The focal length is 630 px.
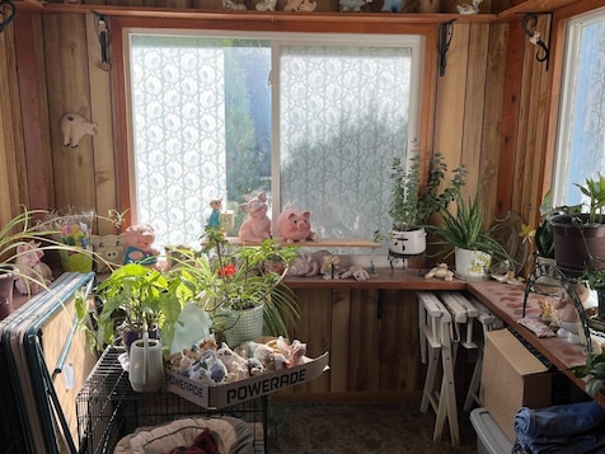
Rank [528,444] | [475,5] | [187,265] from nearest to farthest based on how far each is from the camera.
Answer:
[528,444] < [187,265] < [475,5]

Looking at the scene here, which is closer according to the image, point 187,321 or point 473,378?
point 187,321

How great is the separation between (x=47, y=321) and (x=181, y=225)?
3.42ft

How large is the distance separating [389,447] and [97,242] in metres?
1.69

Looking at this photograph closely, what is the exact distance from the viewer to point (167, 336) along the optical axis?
1.99 meters

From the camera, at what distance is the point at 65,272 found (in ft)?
9.12

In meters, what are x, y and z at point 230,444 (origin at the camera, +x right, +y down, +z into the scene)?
(-0.27, 0.82, 2.32)

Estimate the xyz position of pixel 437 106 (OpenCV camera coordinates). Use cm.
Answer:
(67, -59, 312)

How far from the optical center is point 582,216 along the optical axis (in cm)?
217

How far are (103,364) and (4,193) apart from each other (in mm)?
1055

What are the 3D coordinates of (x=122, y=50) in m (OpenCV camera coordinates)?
(-0.84, -0.82, 2.97)

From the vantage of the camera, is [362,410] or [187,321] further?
[362,410]

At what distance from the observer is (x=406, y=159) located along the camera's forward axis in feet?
10.4

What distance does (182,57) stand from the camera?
3.00 m

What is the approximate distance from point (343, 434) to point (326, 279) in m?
0.76

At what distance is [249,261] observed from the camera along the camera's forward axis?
7.94ft

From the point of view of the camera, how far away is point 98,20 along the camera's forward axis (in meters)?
2.90

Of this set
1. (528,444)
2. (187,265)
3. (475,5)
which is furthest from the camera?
(475,5)

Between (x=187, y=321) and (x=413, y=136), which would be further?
(x=413, y=136)

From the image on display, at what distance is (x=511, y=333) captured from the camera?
2.53 metres

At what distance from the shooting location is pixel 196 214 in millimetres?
3109

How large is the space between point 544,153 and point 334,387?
158 cm

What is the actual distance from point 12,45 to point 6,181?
60 cm
